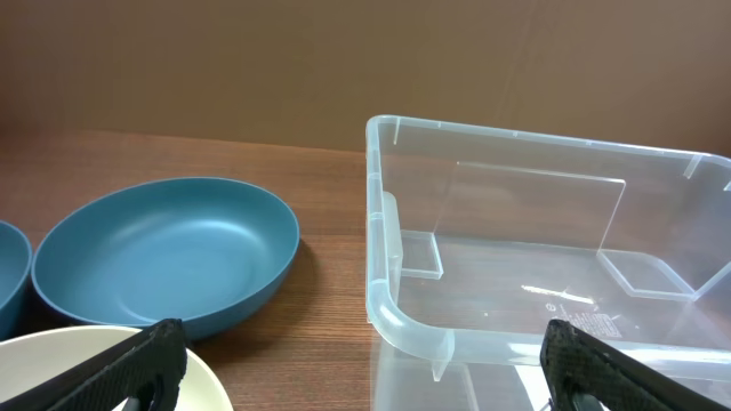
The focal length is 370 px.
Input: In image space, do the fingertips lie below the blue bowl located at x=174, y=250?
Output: Yes
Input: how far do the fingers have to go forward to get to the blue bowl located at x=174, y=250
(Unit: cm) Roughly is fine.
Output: 23 centimeters
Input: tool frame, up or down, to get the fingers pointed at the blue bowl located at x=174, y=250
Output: Down
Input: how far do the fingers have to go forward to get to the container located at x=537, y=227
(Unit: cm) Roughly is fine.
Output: 30 centimeters
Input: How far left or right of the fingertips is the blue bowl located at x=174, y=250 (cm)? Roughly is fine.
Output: 19 centimeters left
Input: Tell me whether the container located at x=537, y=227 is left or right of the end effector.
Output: Right
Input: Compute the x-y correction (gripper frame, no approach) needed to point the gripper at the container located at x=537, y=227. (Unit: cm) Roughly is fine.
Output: 20 centimeters right, 14 centimeters down
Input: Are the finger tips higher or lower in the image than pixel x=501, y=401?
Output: Higher
